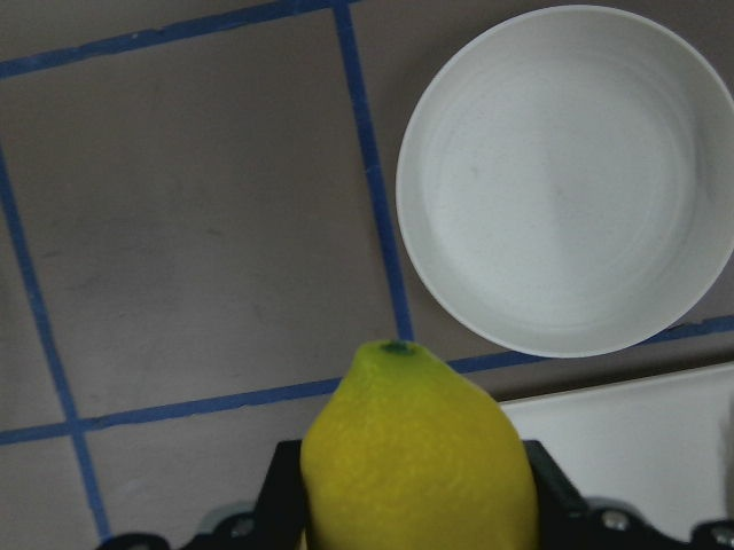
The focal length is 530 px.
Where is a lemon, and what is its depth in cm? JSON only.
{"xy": [414, 461], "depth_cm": 12.4}
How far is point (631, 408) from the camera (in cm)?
34.5
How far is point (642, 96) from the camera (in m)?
0.311
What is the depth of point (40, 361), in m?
0.362
